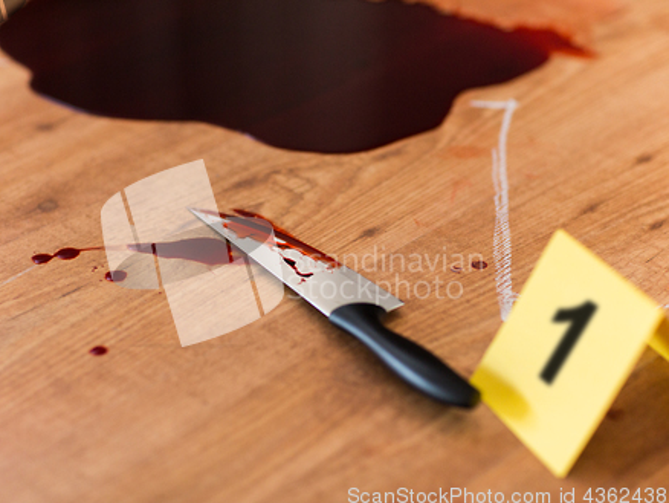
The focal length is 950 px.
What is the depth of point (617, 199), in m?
0.830
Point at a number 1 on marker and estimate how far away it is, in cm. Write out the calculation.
Pixel: (568, 337)
Endpoints: (546, 381), (587, 301)
Size in the image = sqrt((587 - 546)^2 + (381 - 301)^2) = 90 px
Real size: about 5.3 cm
Distance = focal length * real size / size in the image = 950 * 5.3 / 90 = 55.9 cm
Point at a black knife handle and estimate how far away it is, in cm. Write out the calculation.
Pixel: (405, 355)
Endpoints: (338, 308), (474, 405)
Size in the image = sqrt((474 - 338)^2 + (405 - 308)^2) = 167 px
Real size: about 11.1 cm
Distance = focal length * real size / size in the image = 950 * 11.1 / 167 = 63.1 cm
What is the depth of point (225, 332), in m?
0.693
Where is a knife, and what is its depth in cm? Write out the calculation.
Pixel: (342, 300)
Endpoints: (190, 208), (474, 404)
Size in the image = sqrt((474 - 190)^2 + (404 - 208)^2) = 345 px
Real size: about 25.2 cm
Distance = focal length * real size / size in the image = 950 * 25.2 / 345 = 69.4 cm
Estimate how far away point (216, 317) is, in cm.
70.6
